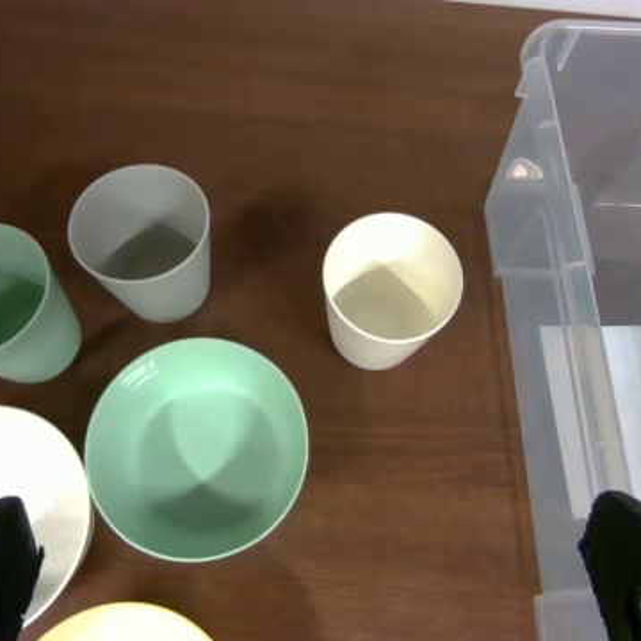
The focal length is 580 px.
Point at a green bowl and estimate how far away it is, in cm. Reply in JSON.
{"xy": [198, 424], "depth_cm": 36.0}
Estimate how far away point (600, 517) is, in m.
0.092
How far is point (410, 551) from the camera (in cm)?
33.9
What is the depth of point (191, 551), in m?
0.309
